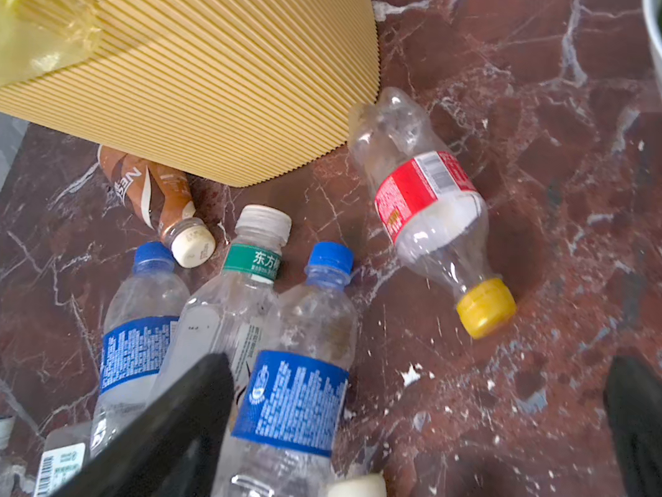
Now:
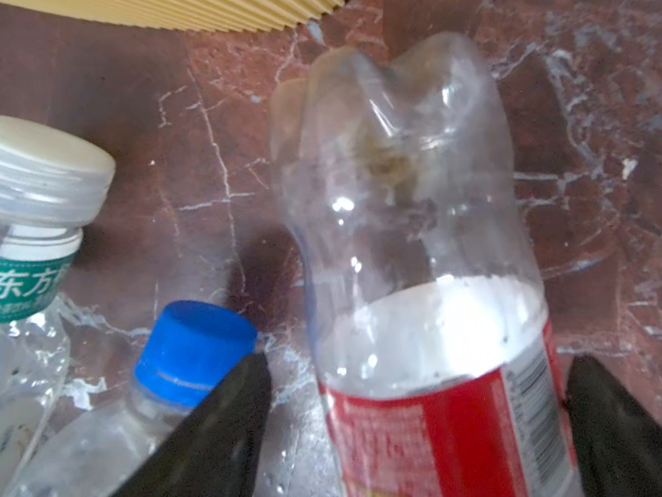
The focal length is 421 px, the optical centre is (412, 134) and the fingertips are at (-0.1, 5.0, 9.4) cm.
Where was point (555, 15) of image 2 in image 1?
[439, 87]
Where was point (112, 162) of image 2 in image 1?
[290, 219]
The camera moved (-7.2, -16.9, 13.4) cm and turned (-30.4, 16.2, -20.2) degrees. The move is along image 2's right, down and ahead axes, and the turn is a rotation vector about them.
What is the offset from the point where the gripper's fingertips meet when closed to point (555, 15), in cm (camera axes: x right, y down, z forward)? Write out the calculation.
In image 1: (439, 87)
Lens distortion: small
Without the rotation = (439, 87) rotated by (30.4, -16.2, 20.2) degrees = (376, -187)
Parallax in y = -187 - 15 = -202 px
Pixels from centre = -187 - 134 = -321 px
Depth = (focal length * move down - pixels from centre * move ahead) / parallax = (421 * (-16.9) - (-321) * 13.4) / (-202) = (-7114.9 - (-4301.4)) / (-202) = -2813.5 / (-202) = 13.9 cm
Right of the camera ~ 4.7 cm
Down from the camera ~ -3.7 cm
From the fingertips = (right, down, depth) - fingertips = (4.7, -3.7, 13.9) - (-0.1, 5.0, 9.4) = (4.8, -8.7, 4.5) cm
Is that point where the fingertips would close? no
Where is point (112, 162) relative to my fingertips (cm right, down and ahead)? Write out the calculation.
In image 1: (290, 219)
Lens distortion: small
Without the rotation = (290, 219) rotated by (30.4, -16.2, 20.2) degrees = (147, -97)
Parallax in y = -97 - 162 = -259 px
Pixels from centre = -97 - 134 = -231 px
Depth = (focal length * move down - pixels from centre * move ahead) / parallax = (421 * (-16.9) - (-231) * 13.4) / (-259) = (-7114.9 - (-3095.4)) / (-259) = -4019.5 / (-259) = 15.5 cm
Right of the camera = (x - centre x) * depth / focal length = (112 - 412) * 15.5 / 421 = -11.0 cm
Down from the camera = (y - centre y) * depth / focal length = (162 - 134) * 15.5 / 421 = 1.0 cm
From the fingertips = (right, down, depth) - fingertips = (-11.0, 1.0, 15.5) - (-0.1, 5.0, 9.4) = (-10.9, -4.0, 6.1) cm
Is that point where the fingertips would close? no
